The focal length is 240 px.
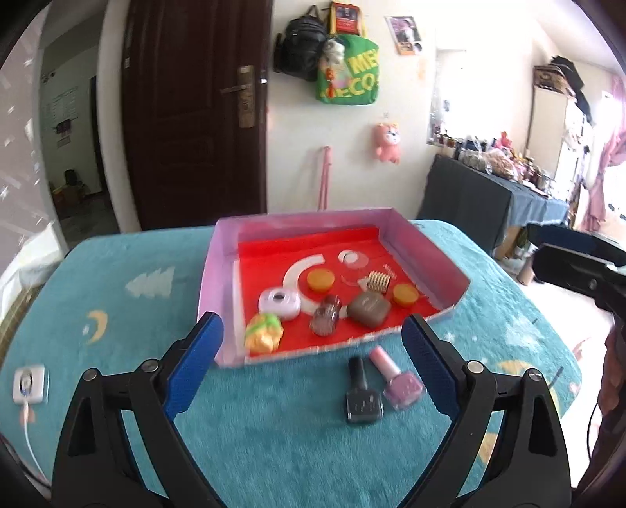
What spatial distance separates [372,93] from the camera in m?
0.991

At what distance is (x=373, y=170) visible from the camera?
136.9cm

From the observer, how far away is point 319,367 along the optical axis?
0.764ft

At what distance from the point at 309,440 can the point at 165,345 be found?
0.192m

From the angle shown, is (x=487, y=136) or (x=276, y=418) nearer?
(x=276, y=418)

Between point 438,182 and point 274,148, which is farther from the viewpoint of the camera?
point 438,182

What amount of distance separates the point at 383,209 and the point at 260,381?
0.342 m

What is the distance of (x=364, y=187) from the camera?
1416 millimetres

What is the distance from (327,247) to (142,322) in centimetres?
31.4

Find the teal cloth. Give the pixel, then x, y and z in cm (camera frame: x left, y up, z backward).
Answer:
(274, 422), at (3.3, -15.9, -17.8)

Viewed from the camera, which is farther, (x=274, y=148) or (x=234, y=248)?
(x=274, y=148)

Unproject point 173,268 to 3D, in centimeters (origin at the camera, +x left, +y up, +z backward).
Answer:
(22.6, -3.2, -35.2)

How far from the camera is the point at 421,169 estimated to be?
1.427 meters

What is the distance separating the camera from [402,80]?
1077 millimetres

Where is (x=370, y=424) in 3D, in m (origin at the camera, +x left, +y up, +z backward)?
(-0.056, -0.164, -0.177)

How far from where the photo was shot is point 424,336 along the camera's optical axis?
8.7 cm

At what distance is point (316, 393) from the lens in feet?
0.680

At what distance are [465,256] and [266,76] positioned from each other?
2.973ft
